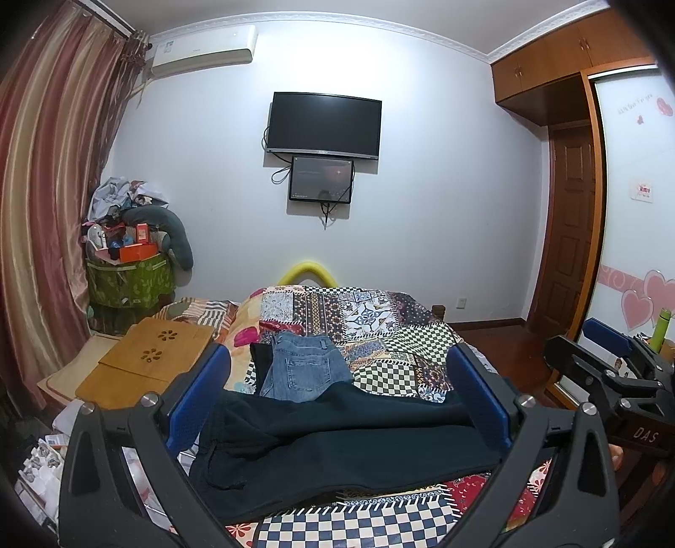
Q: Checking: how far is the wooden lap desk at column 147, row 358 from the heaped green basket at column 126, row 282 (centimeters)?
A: 91.6 cm
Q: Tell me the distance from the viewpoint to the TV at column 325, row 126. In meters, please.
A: 1.487 m
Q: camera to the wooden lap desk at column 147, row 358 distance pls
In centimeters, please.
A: 61.5 cm
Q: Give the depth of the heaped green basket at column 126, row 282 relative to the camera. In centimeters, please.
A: 118.1 cm
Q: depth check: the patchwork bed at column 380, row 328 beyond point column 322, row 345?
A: yes
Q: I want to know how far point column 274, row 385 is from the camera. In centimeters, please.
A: 57.7 cm
